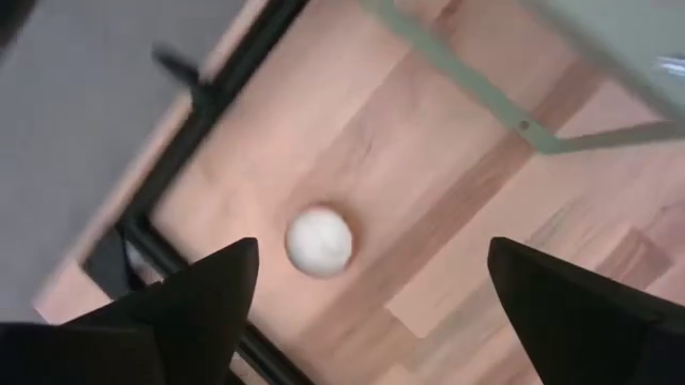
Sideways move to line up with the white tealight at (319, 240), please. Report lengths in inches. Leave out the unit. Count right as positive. -1.2
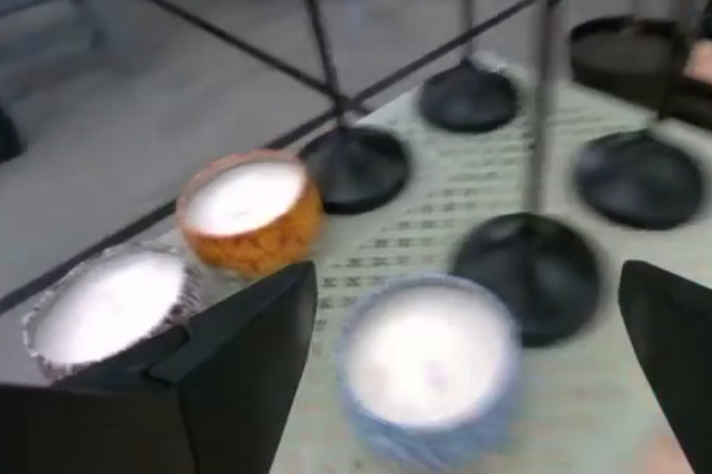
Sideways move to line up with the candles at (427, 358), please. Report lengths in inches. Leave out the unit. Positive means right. -0.4
